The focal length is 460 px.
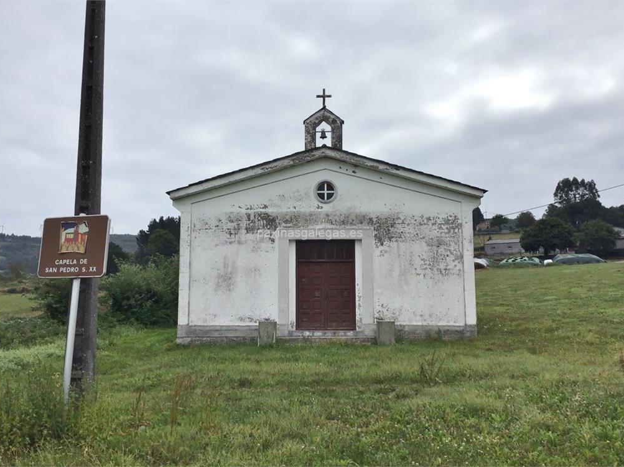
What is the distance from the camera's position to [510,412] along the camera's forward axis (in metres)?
5.61

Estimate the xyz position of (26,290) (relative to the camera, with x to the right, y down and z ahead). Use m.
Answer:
(-18.77, 3.78, 30.13)

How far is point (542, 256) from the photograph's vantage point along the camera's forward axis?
6685 centimetres

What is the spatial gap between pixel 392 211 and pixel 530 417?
7.62 metres

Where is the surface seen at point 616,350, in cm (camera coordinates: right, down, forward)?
(617, 238, 936)

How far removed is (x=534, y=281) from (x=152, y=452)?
90.5ft

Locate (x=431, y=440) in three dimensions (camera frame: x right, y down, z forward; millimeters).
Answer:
(1255, 2180, 4838)

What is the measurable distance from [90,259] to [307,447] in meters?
3.09

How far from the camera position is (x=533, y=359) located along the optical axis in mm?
8919

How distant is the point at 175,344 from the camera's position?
11983 mm

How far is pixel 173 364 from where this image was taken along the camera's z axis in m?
9.46

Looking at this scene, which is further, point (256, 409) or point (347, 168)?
point (347, 168)

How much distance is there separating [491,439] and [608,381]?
10.4 ft

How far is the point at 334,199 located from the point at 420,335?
4.24m

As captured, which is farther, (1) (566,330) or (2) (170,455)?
(1) (566,330)

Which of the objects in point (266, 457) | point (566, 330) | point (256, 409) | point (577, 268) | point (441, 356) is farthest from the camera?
point (577, 268)

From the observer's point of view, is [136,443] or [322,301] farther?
[322,301]

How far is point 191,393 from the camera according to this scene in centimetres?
678

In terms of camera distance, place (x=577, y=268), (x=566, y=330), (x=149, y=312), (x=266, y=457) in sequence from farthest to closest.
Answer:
(x=577, y=268), (x=149, y=312), (x=566, y=330), (x=266, y=457)

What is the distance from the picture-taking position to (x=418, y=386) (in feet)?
23.2

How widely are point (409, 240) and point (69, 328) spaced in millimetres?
9064

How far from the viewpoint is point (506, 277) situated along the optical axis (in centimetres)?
3335

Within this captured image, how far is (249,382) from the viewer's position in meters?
7.69
